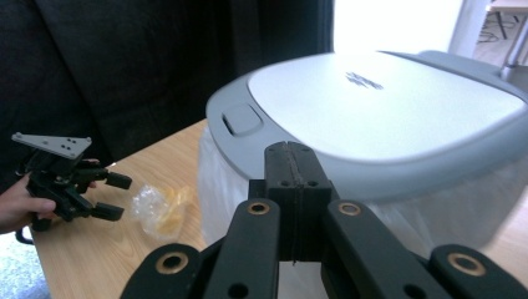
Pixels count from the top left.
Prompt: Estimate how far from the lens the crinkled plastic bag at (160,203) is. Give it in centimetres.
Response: 44.2

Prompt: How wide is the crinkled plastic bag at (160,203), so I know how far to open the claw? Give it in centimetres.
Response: 8.9

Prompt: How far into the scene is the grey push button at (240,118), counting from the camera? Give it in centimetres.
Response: 18.1

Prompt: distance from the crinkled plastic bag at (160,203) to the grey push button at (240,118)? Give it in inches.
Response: 12.7

